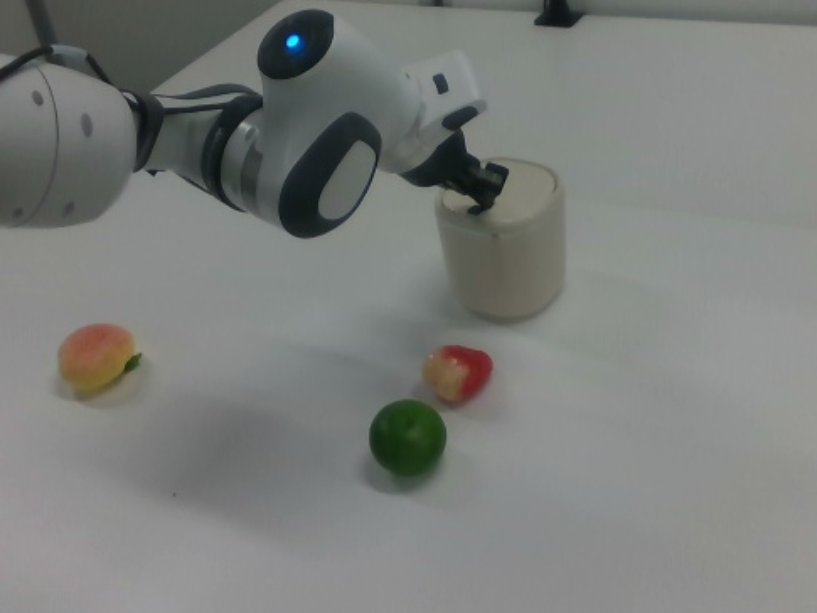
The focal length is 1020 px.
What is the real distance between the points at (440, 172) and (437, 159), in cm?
2.1
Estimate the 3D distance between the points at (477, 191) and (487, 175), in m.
0.06
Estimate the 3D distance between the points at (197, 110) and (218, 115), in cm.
1.7
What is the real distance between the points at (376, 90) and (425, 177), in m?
0.15
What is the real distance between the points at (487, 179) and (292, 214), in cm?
24.2
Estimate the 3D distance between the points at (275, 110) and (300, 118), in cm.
2.2
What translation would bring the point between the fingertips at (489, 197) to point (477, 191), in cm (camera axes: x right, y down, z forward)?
-1.6, -0.5, -4.8
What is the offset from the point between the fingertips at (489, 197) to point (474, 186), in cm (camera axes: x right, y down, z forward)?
-1.9, -1.1, -4.6
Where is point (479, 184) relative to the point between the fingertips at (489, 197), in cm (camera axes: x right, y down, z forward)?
-1.4, -1.2, -5.1
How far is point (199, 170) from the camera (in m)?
0.87
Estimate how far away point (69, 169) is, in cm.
63.0
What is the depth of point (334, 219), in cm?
84.0
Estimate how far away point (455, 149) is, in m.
0.96
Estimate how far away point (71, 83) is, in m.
0.64
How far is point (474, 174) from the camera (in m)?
0.99
